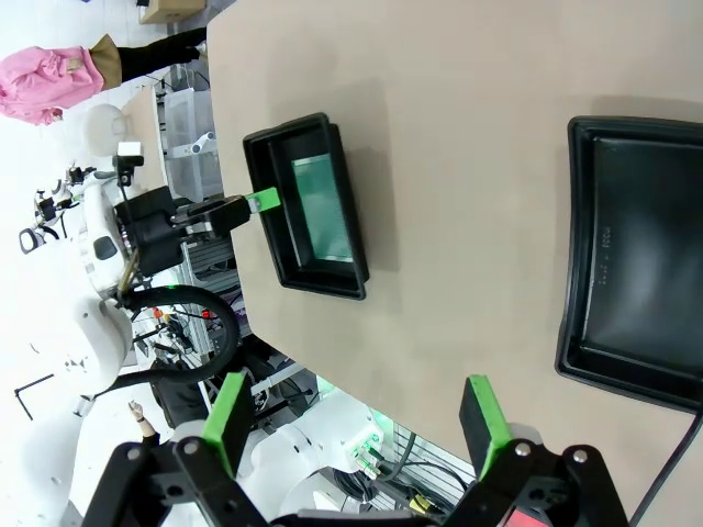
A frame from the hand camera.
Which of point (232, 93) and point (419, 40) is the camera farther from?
Point (232, 93) is more distant.
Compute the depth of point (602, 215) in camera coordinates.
Looks like 9.4 inches.
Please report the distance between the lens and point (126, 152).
I'd say 13.5 inches.
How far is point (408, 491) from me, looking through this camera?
Its depth is about 29.0 inches.
